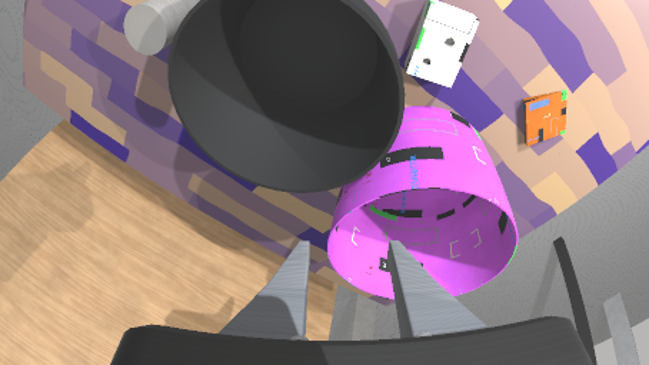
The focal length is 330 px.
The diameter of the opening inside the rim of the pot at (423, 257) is 16.2 centimetres.
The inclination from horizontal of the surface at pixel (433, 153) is 88°.
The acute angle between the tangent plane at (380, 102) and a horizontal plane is 79°.
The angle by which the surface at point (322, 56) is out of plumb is 90°.
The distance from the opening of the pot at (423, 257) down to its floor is 11.1 centimetres.
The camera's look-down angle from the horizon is 46°.
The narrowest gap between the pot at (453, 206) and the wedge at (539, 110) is 4.6 centimetres.
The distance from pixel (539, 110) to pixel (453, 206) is 15.2 centimetres.
